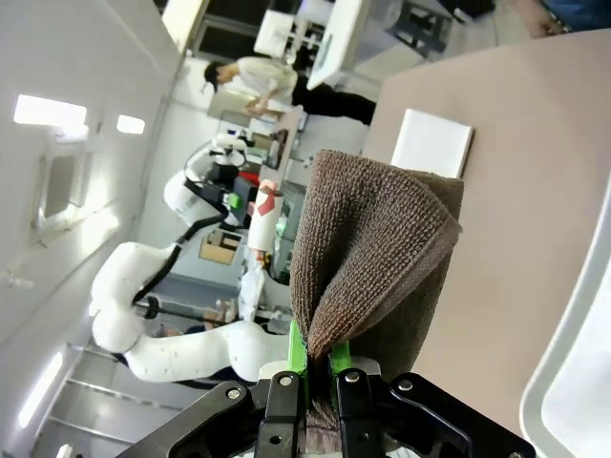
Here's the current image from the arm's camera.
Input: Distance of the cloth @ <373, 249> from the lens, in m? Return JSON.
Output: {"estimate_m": 0.11}
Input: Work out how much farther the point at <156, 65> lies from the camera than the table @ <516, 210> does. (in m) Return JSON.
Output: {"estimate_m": 3.54}
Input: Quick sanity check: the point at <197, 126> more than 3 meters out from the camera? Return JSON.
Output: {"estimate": true}
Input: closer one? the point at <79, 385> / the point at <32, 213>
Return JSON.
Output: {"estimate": "point at <32, 213>"}
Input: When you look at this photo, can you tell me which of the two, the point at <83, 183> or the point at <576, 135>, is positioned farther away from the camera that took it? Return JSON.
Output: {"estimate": "point at <83, 183>"}
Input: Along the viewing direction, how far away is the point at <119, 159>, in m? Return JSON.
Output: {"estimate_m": 3.75}
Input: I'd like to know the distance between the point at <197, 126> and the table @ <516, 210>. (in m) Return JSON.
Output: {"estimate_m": 5.01}
